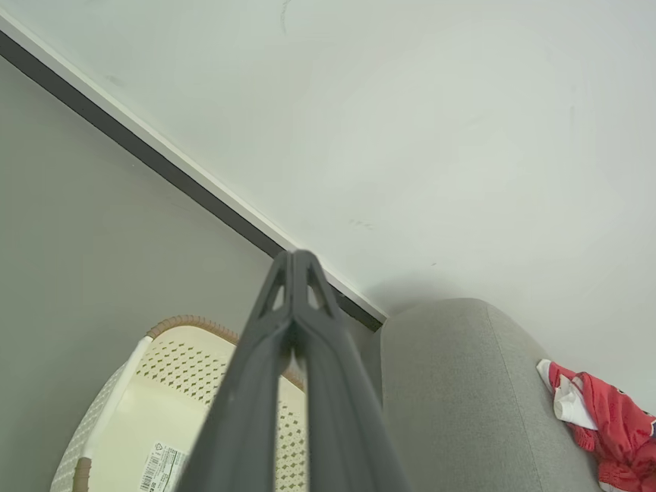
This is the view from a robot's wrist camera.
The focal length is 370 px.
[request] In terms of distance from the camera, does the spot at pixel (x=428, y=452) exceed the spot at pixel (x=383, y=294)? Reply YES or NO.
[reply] NO
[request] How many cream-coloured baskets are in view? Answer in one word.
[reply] One
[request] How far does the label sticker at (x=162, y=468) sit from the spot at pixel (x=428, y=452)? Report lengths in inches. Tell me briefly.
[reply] Approximately 15.3 in.
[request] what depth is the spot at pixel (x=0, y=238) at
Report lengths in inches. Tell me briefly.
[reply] 15.9 in, roughly.
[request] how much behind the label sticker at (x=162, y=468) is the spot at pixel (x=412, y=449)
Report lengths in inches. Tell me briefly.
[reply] Around 5.7 in, I think.
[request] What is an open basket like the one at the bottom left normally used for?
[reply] It is used for holding and carrying things such as laundry or household items.
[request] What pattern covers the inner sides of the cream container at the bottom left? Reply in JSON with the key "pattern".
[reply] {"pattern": "rows of small dots or holes"}
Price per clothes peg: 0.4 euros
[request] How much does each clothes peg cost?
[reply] 0.4 euros
